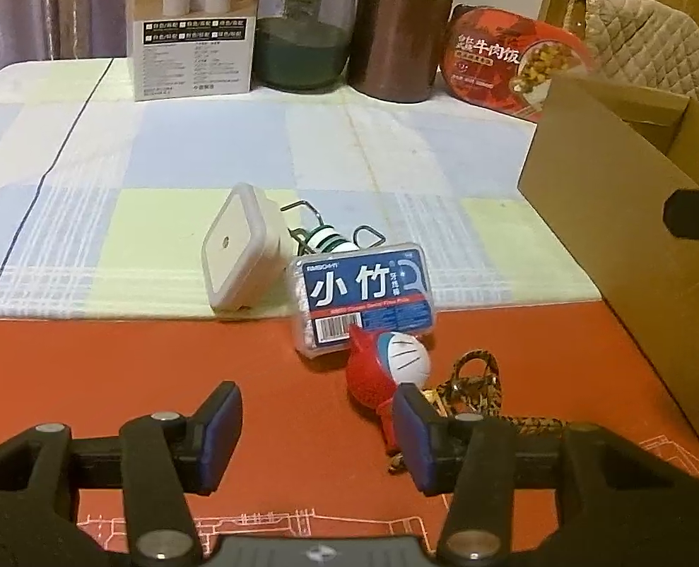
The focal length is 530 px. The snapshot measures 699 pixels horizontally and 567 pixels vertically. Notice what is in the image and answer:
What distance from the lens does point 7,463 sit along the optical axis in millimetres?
76

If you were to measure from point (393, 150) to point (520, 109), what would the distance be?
0.758 ft

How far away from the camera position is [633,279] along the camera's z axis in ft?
1.179

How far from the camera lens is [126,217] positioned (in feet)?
1.223

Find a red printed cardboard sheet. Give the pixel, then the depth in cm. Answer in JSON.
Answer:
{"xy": [51, 374], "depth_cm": 26.4}

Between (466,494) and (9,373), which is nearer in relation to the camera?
(466,494)

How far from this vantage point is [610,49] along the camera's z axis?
2.187 ft

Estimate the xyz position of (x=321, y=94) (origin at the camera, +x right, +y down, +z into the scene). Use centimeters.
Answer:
(-3.1, -21.8, 58.4)

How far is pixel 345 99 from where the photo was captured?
586 millimetres

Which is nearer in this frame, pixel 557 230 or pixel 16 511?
pixel 16 511

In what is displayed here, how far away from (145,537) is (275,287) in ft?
0.930

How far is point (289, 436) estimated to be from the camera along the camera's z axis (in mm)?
269

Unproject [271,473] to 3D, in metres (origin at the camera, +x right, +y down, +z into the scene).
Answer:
(-0.038, 0.095, 0.251)

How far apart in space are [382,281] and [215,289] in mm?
99

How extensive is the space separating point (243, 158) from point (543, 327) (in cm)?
29.1

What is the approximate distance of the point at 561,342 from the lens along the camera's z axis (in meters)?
0.353

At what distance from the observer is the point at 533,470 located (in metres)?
0.096

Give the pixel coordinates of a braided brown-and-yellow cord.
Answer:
(482, 388)

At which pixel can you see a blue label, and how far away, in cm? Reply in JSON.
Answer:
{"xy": [365, 296], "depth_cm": 30.2}
